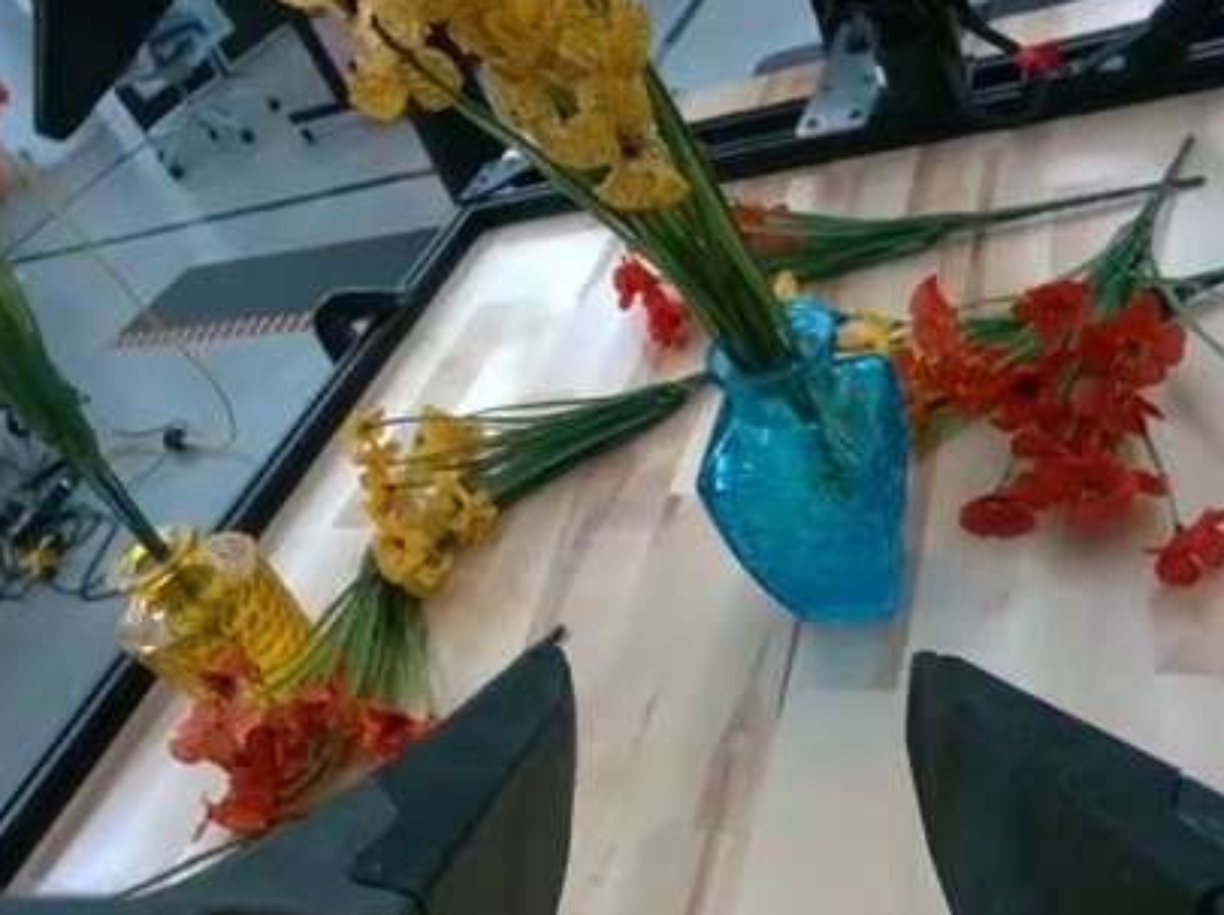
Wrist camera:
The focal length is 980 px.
<question>How wide is the amber vase at (x=213, y=617), so I know how far to open the claw? Use cm. Leave out the unit.</question>
<answer>6.9</answer>
